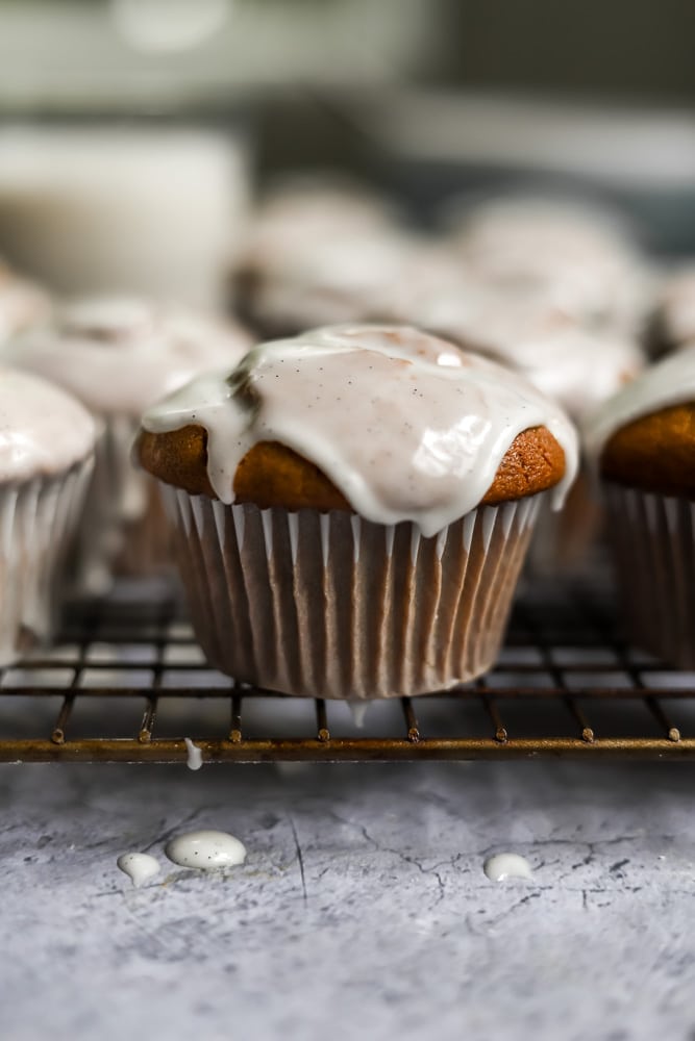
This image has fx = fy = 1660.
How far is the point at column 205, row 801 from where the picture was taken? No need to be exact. 29 cm
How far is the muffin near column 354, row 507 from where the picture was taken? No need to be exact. 27 cm
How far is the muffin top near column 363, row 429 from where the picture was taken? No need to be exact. 28 cm
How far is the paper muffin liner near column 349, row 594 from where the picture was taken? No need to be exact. 29 cm
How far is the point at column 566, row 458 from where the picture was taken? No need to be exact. 30 cm
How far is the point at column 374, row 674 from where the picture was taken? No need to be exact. 30 cm
